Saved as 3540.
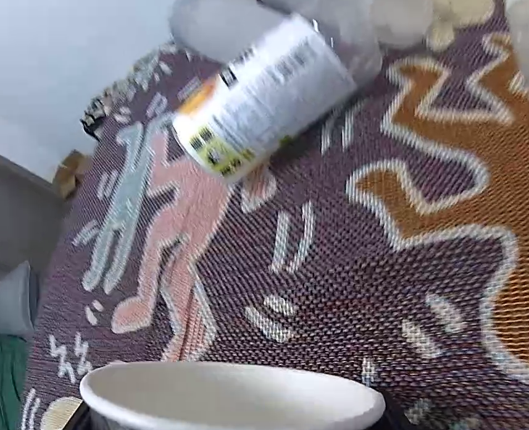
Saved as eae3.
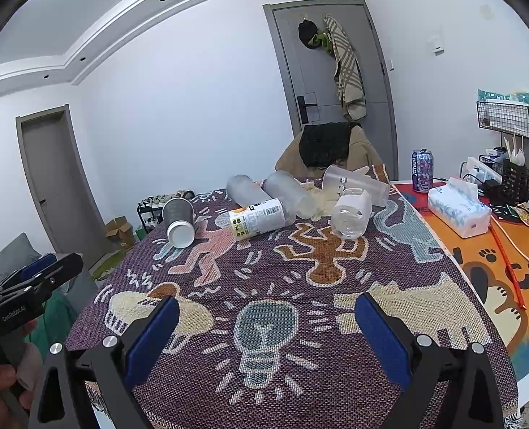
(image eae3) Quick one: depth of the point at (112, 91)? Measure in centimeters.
Around 171.3 cm
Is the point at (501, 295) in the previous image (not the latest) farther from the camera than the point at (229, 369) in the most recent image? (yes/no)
No
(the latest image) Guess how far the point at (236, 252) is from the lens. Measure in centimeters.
Around 41.7 cm
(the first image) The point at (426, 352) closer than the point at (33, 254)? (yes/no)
Yes
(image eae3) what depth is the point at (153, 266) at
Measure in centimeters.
Around 42.7 cm
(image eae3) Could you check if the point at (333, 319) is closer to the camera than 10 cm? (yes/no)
No
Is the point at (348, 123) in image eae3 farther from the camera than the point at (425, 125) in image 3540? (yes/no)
Yes
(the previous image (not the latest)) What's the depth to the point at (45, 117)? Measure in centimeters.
Around 212.2 cm
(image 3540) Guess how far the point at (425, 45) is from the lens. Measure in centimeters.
Around 21.9 cm
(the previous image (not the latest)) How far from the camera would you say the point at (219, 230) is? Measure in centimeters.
Around 25.2 cm
